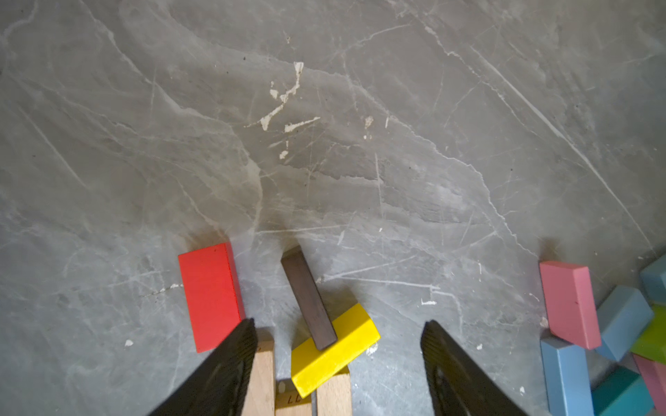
> When you look at this picture and think about how far things are from the camera, which would you say is nearer, the spot at (390, 362) or the spot at (524, 194)?
spot at (390, 362)
> What's the camera's distance to the spot at (358, 303) in centimeters? Number only.
18.0
> Who's farther from the camera here, the spot at (511, 392) or the spot at (108, 194)?
spot at (511, 392)
> how far away is the spot at (341, 167) from the camera in this shot
[centimeters] Number only.
18.8
> How far is the spot at (406, 90) from where the picture was taken in centimeters? Number only.
20.3
> Could you tell me how far apart the spot at (406, 90) and the spot at (511, 392) really are in centimeters? Number only.
26.3
